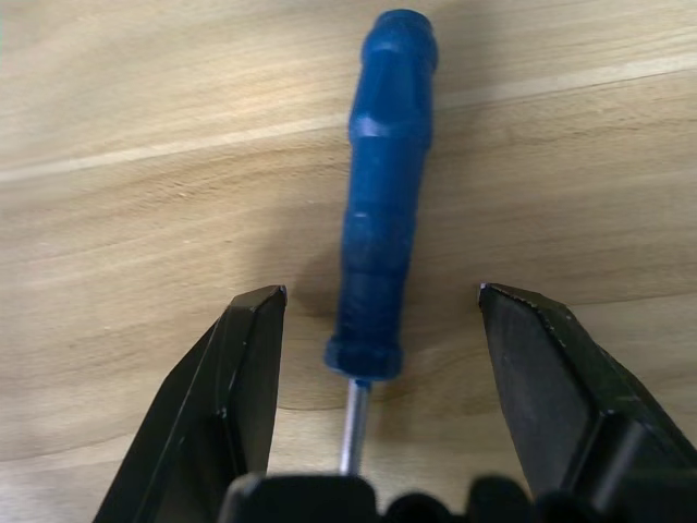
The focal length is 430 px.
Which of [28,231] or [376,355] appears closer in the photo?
[376,355]

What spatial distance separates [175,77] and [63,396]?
0.095 metres

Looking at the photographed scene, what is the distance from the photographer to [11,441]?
11.9cm

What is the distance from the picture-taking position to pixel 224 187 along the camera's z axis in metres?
0.118

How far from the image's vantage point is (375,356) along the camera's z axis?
9.4 centimetres

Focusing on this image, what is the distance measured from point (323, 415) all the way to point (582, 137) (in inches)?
3.72

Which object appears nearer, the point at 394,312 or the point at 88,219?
the point at 394,312

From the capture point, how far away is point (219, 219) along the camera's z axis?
0.385ft

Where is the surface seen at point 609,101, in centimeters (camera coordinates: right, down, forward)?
(6.4, -4.0, 10.5)

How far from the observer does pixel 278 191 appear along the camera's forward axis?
0.116 metres

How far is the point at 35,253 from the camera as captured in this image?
0.402 feet

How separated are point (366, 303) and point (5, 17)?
5.56 inches

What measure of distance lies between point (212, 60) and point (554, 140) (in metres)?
0.095

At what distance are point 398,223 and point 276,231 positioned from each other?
3.6 centimetres

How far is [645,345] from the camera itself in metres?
0.099

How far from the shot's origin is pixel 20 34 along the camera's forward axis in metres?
0.129

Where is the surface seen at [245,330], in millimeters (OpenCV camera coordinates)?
(-19, 12, 78)

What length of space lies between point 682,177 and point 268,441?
0.112 m

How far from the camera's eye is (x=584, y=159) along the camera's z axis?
0.347 ft

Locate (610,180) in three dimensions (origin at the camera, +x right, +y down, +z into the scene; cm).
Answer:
(6.4, -2.0, 10.5)
